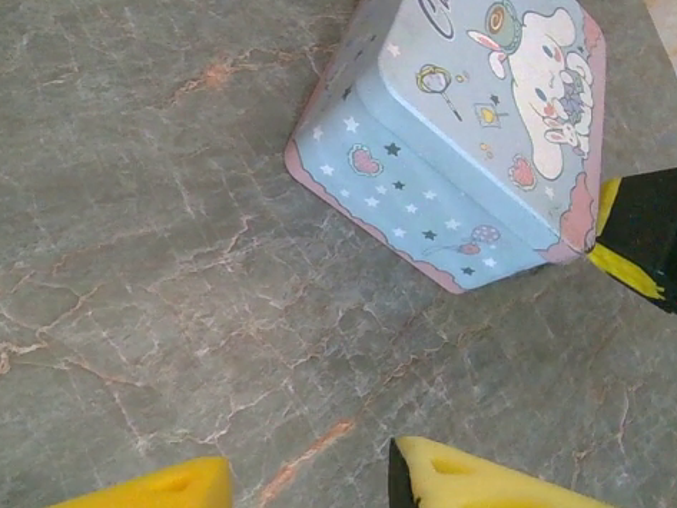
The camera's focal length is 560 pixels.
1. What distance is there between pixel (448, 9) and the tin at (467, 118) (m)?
~0.06 m
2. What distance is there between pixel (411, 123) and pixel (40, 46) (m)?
~0.15 m
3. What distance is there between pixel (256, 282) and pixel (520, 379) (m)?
~0.16 m
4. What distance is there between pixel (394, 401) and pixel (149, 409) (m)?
~0.11 m
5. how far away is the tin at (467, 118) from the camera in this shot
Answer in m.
~0.23 m
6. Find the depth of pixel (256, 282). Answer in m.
~0.24 m
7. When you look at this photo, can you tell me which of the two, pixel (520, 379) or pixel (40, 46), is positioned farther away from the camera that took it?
Pixel (520, 379)
